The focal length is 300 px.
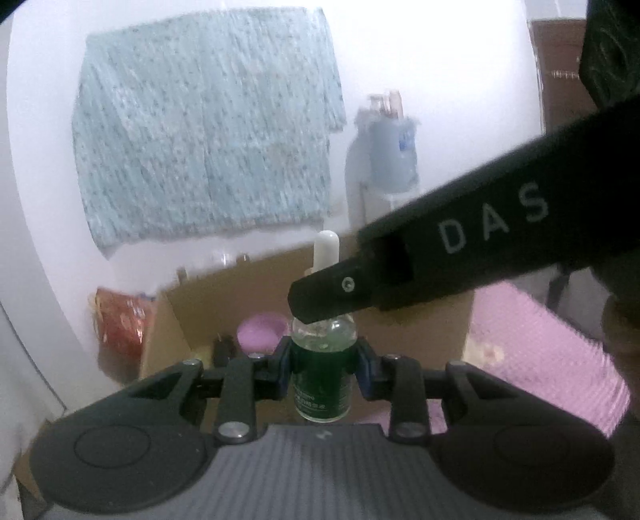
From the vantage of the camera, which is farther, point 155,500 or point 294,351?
point 294,351

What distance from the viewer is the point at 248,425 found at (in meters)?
0.063

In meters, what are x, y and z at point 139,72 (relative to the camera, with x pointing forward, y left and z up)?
(0.907, 0.809, 0.896)

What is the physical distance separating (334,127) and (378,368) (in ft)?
4.887

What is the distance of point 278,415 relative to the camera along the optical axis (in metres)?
0.221

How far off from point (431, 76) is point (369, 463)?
6.467 feet

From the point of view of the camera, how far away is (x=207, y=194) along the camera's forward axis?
127.6 cm

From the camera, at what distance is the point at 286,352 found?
0.121 m

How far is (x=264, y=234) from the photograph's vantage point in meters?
1.470

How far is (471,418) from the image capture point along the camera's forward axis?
6.2cm

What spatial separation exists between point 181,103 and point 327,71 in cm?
72.3

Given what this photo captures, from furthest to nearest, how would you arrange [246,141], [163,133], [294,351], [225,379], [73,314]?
[246,141], [163,133], [73,314], [294,351], [225,379]

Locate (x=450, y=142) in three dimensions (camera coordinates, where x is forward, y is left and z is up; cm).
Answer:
(164.8, -83.4, 84.4)

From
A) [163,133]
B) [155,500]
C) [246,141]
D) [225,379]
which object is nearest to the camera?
[155,500]

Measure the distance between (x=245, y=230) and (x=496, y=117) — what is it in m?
1.960

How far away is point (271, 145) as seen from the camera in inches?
51.19

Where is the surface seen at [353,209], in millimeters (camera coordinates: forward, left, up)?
(1598, -176, 350)

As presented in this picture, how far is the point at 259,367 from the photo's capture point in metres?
0.105

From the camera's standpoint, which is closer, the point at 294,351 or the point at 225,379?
the point at 225,379

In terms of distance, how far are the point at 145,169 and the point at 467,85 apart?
199.4 centimetres

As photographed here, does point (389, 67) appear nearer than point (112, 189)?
No

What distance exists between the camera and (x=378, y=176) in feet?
4.765

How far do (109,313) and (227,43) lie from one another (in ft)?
4.074
